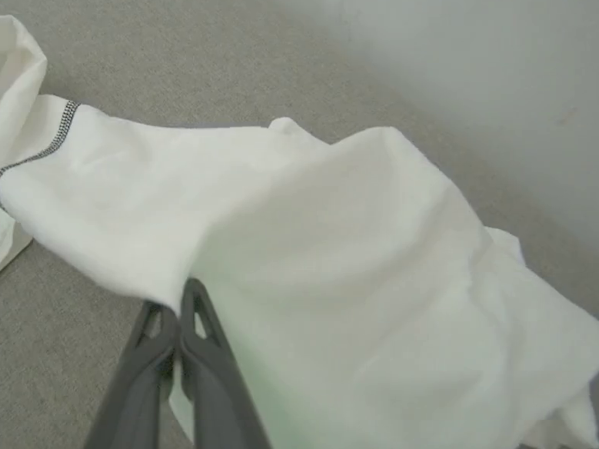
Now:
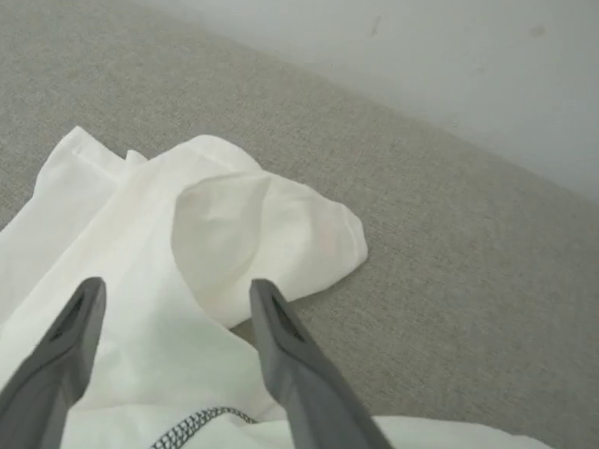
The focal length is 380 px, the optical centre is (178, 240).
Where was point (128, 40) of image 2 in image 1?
[284, 71]
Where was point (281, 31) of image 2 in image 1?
[455, 92]
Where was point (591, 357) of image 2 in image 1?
out of view
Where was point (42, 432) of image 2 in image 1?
on the gripper
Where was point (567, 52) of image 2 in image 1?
out of view
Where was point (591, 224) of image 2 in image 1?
out of view
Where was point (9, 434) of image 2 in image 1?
on the gripper
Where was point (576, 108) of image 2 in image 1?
out of view
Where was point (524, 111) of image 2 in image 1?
out of view
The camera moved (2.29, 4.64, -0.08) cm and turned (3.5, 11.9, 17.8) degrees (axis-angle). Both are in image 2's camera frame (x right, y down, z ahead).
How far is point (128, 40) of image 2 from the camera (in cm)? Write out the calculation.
Same point in image 1: (284, 71)
Lens distortion: small
Without the rotation = (284, 71) rotated by (-3.5, -11.9, -17.8) degrees = (152, 90)
Parallax in y = 90 - 40 = 50 px
Pixels from centre = 90 - 240 = -150 px
Depth = (focal length * move down - pixels from centre * move ahead) / parallax = (380 * 4.64 - (-150) * (-0.08)) / 50 = (1763.2 - 12) / 50 = 1751.2 / 50 = 35.0 cm
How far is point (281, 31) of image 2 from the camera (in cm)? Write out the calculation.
Same point in image 1: (455, 92)
Lens distortion: too large to triangulate
Estimated depth: about 41.1 cm
